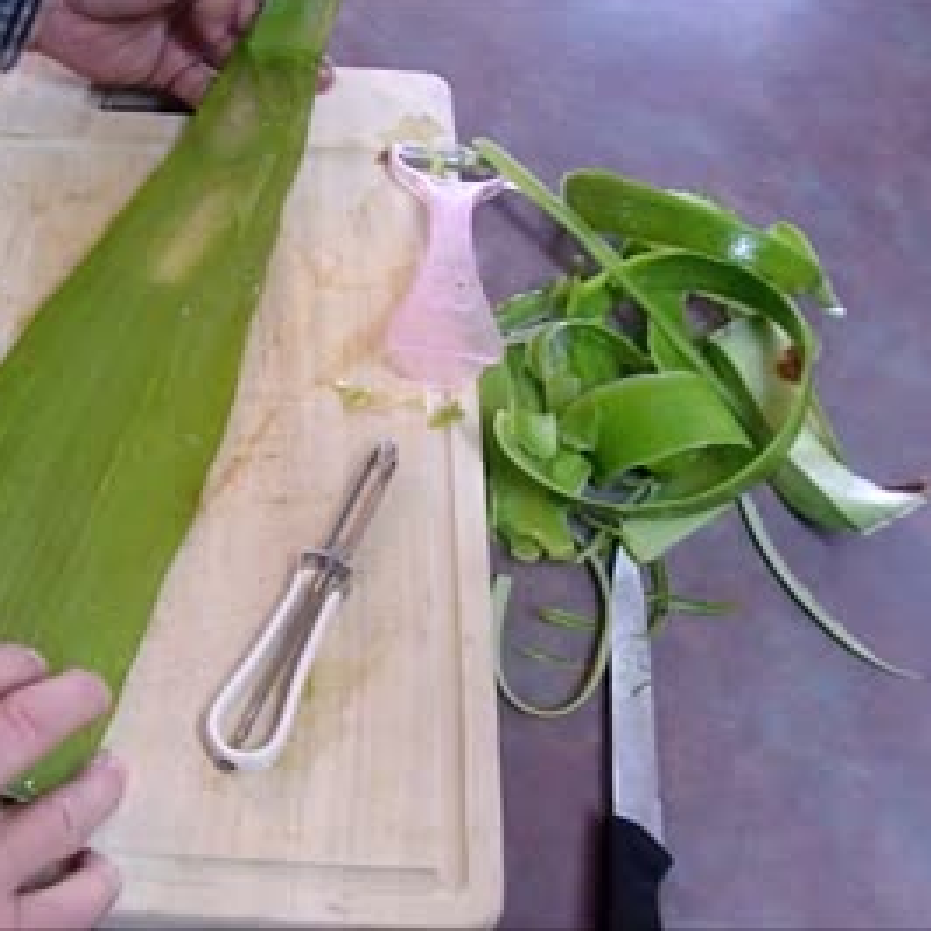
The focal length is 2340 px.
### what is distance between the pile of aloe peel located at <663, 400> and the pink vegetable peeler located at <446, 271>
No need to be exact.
approx. 0.13 m

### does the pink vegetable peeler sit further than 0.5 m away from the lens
yes

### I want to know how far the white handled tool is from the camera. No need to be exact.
approx. 1.03 m

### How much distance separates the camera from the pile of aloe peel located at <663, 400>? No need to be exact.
approx. 1.08 m

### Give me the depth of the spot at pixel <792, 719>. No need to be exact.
approx. 1.06 m

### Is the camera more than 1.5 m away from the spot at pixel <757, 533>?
no

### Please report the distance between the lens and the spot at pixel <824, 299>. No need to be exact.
approx. 1.18 m

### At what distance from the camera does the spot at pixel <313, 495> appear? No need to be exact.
approx. 1.08 m

